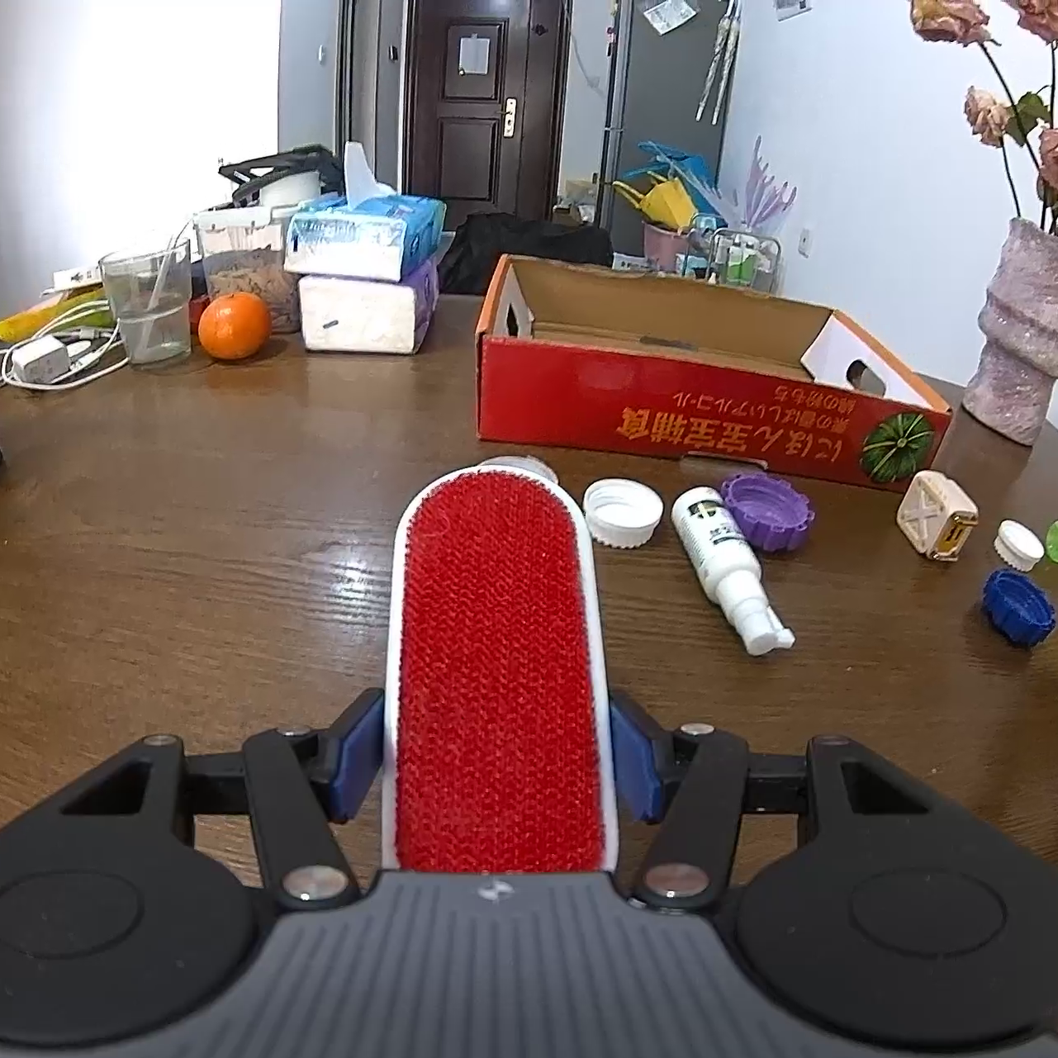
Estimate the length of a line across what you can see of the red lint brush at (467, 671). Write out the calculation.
Real size ≈ 4.7 cm
Opposite edges: (388, 673), (603, 668)
Size in pixels = √((603 − 388)² + (673 − 668)²) = 215 px
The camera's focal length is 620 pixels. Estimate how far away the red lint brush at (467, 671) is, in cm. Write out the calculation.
Depth = focal length × real size ÷ size in pixels = 620 × 4.7 ÷ 215 = 13.6 cm
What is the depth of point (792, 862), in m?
0.06
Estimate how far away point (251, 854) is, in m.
0.18
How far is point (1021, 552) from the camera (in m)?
0.31
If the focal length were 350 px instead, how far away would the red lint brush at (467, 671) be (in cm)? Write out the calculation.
Depth = focal length × real size ÷ size in pixels = 350 × 4.7 ÷ 215 = 7.7 cm
